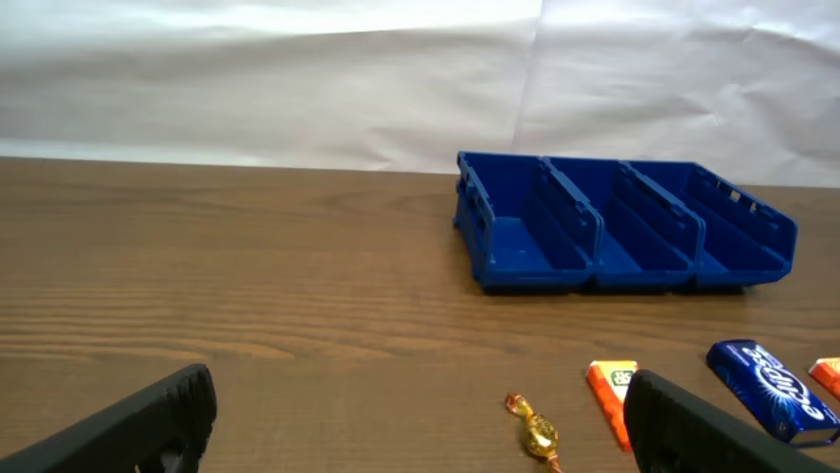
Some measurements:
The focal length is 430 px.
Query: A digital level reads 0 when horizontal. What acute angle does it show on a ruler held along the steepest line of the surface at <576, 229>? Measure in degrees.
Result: 85
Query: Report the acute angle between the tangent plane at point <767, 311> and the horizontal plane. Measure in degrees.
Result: 0
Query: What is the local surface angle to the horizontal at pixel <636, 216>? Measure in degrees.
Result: 88
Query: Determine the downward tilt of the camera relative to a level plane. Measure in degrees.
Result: 32
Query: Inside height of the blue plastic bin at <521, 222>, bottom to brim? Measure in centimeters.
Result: 7.8
